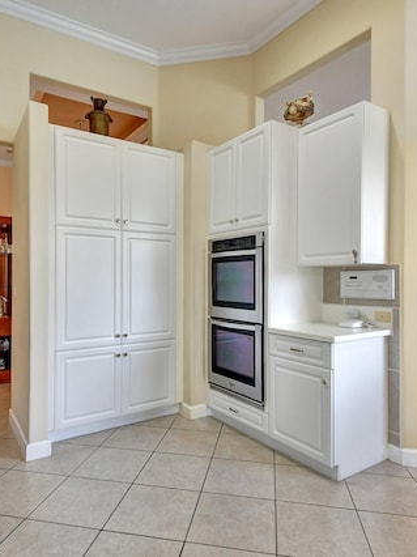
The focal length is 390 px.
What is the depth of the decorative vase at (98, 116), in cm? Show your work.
Edge pixels: (98, 97), (98, 134)
Real span: about 31.6 cm
Apparent span = 134 - 97 = 37 px
Distance = focal length * real span / apparent span = 390 * 31.6 / 37 = 333.1 cm
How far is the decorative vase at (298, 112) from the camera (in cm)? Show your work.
Edge pixels: (284, 110), (314, 110)
Real span: about 22.9 cm
Apparent span = 314 - 284 = 30 px
Distance = focal length * real span / apparent span = 390 * 22.9 / 30 = 297.7 cm
